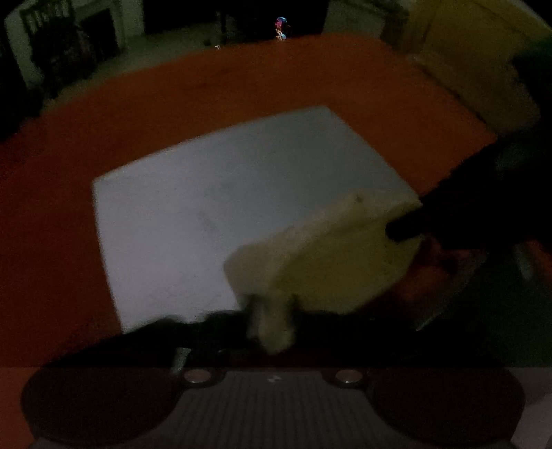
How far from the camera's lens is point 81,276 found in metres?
0.23

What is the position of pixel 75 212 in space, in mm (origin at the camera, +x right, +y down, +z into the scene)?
(-263, -38, 269)

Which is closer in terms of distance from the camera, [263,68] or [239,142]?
[239,142]

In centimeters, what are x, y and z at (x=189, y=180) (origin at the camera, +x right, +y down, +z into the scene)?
(-9.4, -6.7, 27.4)

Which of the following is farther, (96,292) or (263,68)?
(263,68)

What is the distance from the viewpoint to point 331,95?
0.43m

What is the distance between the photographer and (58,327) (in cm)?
19.6

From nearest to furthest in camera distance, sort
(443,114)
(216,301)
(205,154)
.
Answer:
(216,301)
(205,154)
(443,114)

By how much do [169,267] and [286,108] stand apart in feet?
1.04

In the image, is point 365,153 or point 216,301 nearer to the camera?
point 216,301

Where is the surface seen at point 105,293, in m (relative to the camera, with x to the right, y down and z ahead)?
(-0.176, 0.055, 0.226)

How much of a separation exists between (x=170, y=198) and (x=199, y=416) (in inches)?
9.92

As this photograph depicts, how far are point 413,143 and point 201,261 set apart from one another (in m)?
0.39

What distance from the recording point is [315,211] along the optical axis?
261mm

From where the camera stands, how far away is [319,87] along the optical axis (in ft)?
1.45

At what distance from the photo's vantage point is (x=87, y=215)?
26.9 cm

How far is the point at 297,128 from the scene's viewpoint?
12.94 inches

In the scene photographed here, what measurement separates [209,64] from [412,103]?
0.46 metres

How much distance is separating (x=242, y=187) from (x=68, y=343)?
0.26m

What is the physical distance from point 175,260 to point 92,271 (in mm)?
110

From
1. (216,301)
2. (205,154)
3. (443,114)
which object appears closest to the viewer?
(216,301)

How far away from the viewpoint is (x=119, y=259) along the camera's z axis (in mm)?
226

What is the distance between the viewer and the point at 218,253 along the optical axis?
23.4 centimetres
